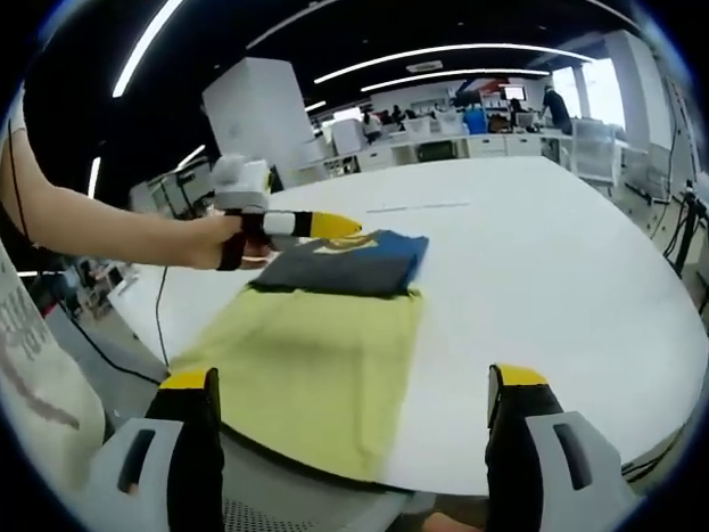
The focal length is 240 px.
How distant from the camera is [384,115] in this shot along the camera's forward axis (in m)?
6.056

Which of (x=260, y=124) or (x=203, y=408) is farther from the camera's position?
(x=260, y=124)

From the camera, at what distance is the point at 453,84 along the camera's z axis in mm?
5291

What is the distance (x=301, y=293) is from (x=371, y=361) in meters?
0.194

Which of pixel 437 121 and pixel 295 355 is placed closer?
pixel 295 355

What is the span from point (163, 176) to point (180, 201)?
938 mm

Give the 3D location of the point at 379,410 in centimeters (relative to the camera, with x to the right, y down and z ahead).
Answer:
(2.3, 13.0, 18.9)

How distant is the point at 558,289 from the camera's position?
230mm

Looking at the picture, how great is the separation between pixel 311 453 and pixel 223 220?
0.257m

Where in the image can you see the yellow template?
(313, 355)

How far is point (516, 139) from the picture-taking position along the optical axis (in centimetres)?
166.5

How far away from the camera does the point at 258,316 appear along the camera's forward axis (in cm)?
37.1

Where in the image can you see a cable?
(158, 310)

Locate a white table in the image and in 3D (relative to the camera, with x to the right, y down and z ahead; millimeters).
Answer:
(540, 287), at (244, 29, 248)

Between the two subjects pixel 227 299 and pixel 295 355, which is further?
pixel 227 299

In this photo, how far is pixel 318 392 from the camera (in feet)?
0.744

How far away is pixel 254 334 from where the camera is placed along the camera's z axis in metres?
0.333

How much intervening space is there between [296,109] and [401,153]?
1812mm

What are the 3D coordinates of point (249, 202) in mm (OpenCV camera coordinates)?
(-124, -75, 259)

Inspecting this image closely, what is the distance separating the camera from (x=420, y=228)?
482mm
